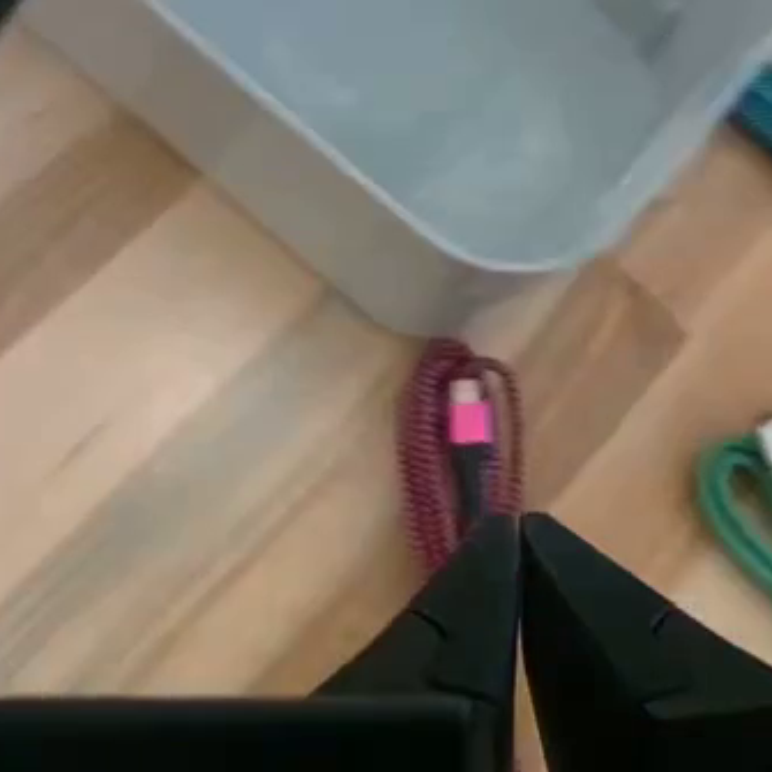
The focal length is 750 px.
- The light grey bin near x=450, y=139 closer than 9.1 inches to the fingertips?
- yes
